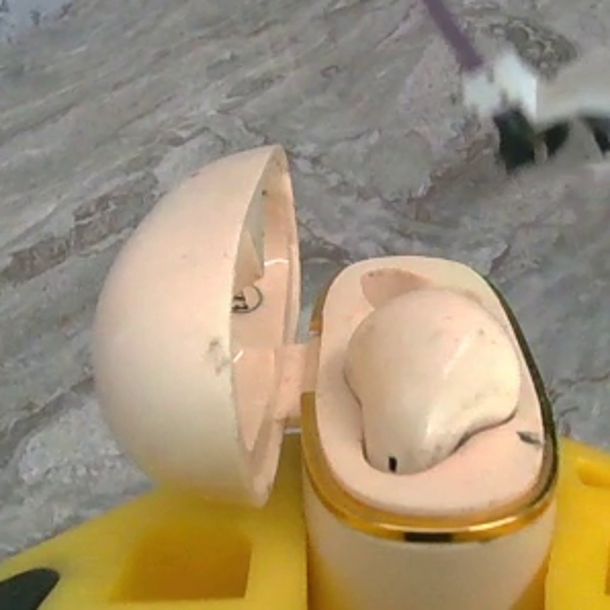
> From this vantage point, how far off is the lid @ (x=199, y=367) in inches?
Seen from the camera, the lid @ (x=199, y=367) lies at a depth of 2.6 inches.
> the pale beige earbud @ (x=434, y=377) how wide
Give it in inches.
The span of the pale beige earbud @ (x=434, y=377) from edge to edge is 0.6 inches.
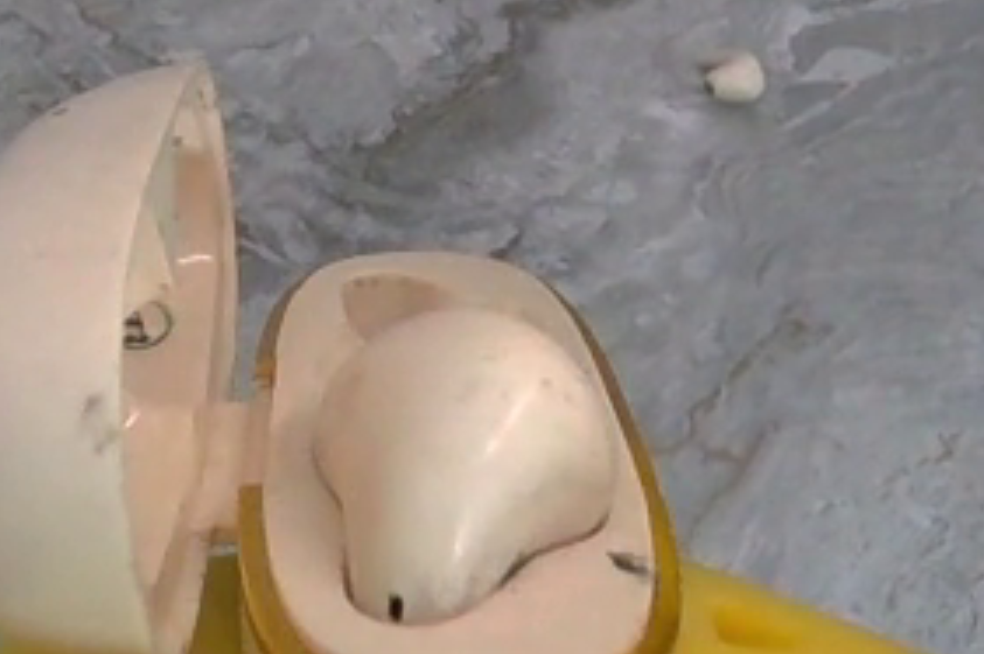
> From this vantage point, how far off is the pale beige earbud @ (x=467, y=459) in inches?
Seen from the camera, the pale beige earbud @ (x=467, y=459) lies at a depth of 2.6 inches.
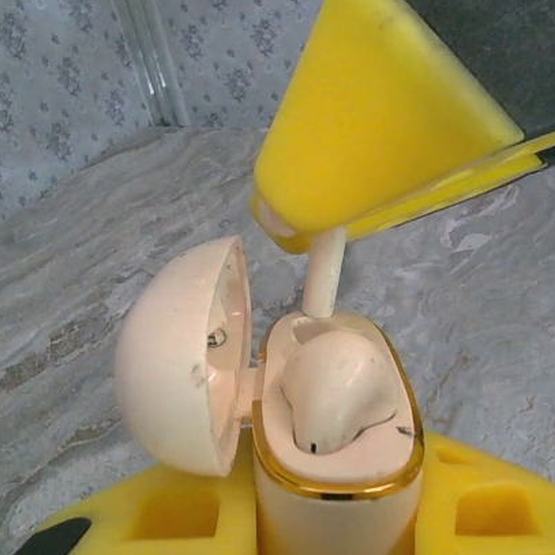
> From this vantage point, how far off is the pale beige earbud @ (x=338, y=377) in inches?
Seen from the camera, the pale beige earbud @ (x=338, y=377) lies at a depth of 2.6 inches.
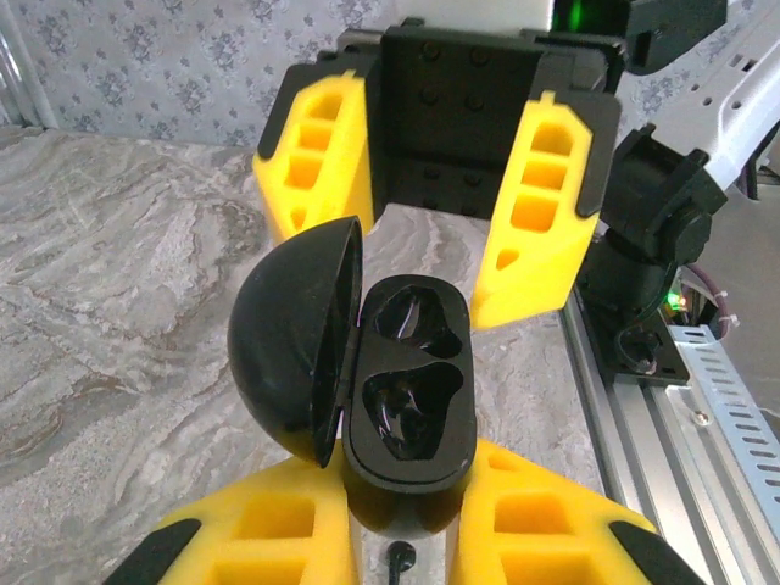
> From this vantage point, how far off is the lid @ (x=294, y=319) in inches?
Seen from the camera, the lid @ (x=294, y=319) lies at a depth of 2.7 inches.
